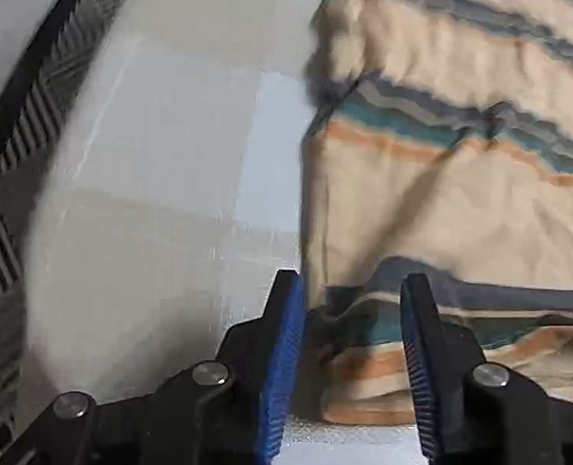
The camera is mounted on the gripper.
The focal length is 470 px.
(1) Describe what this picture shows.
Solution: A black two-fingered gripper is held over a tan cloth with dark grey, teal and orange stripes, which lies rumpled on a light surface.
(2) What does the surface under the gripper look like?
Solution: It is a pale surface with large, faint squares in white, grey and beige.
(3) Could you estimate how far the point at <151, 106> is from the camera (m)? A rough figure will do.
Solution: Approx. 0.19m.
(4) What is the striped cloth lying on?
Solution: A pale, checked surface
